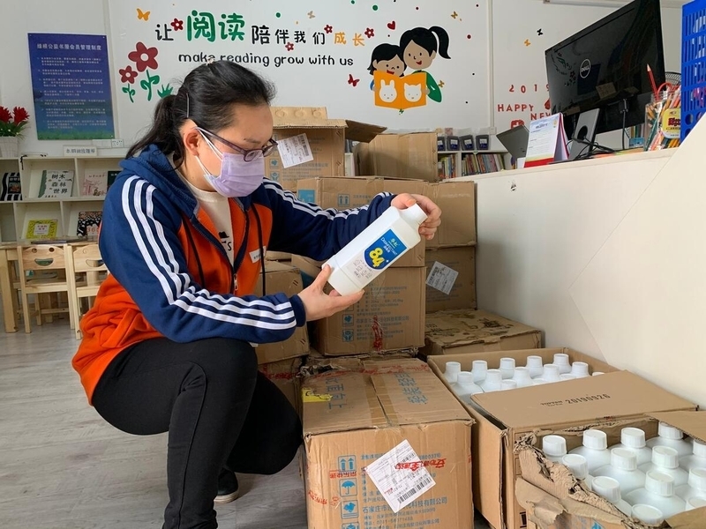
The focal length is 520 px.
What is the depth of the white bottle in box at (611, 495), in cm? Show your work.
Edge pixels: (591, 478), (631, 507)
True size ≈ 7.6 cm
Apparent size = √((631 - 591)² + (507 - 478)²) = 49 px
Depth = focal length · true size / apparent size = 520 · 7.6 / 49 = 80.7 cm
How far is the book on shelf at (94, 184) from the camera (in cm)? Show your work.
Edge pixels: (94, 169), (94, 196)
True size ≈ 22.3 cm
Apparent size = 196 - 169 = 27 px
Depth = focal length · true size / apparent size = 520 · 22.3 / 27 = 429.5 cm
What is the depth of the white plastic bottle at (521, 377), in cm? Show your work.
Edge pixels: (522, 366), (522, 387)
True size ≈ 5.3 cm
Apparent size = 387 - 366 = 21 px
Depth = focal length · true size / apparent size = 520 · 5.3 / 21 = 131.2 cm
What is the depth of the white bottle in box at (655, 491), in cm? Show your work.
Edge pixels: (624, 498), (681, 498)
True size ≈ 9.1 cm
Apparent size = 681 - 624 = 57 px
Depth = focal length · true size / apparent size = 520 · 9.1 / 57 = 83.0 cm
